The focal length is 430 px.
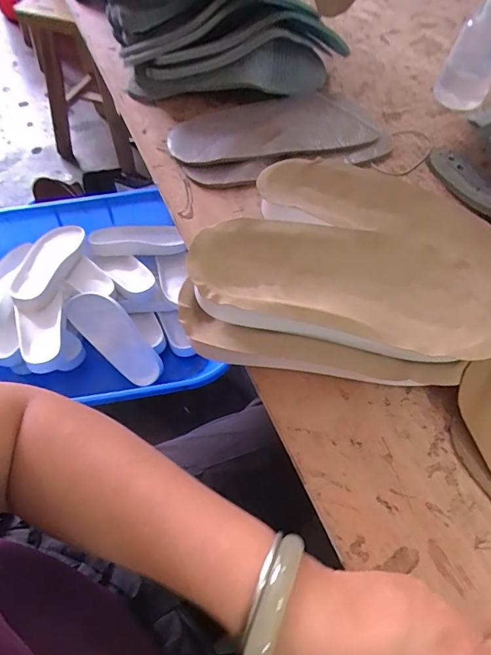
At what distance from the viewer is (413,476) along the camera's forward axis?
0.322 meters

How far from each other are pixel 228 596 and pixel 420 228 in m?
0.365

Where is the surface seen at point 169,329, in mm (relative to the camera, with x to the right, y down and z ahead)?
(-171, 4, 955)

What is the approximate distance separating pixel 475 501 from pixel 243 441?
254mm

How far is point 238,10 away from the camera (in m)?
0.508

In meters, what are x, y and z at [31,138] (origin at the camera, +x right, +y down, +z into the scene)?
(-0.894, -0.788, 1.779)

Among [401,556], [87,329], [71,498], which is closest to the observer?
[71,498]

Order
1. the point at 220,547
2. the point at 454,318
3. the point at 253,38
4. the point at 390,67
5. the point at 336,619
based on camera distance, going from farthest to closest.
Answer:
the point at 390,67 → the point at 253,38 → the point at 454,318 → the point at 220,547 → the point at 336,619

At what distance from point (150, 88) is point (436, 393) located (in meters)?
0.489

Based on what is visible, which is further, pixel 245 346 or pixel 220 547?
pixel 245 346

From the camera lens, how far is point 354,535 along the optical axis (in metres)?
0.301

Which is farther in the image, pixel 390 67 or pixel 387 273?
pixel 390 67

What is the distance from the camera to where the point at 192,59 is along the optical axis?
1.683ft

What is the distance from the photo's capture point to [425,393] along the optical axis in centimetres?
35.8

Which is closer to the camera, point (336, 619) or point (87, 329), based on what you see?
point (336, 619)

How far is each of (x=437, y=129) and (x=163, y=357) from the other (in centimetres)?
66.0

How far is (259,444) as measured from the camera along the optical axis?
0.497 m

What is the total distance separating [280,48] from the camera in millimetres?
518

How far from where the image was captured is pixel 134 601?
33.8 centimetres

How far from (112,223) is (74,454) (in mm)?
896

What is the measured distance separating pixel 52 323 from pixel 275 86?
0.606 metres

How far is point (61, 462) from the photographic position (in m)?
0.263

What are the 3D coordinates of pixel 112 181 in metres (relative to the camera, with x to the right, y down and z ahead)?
(-0.368, -0.404, 1.183)
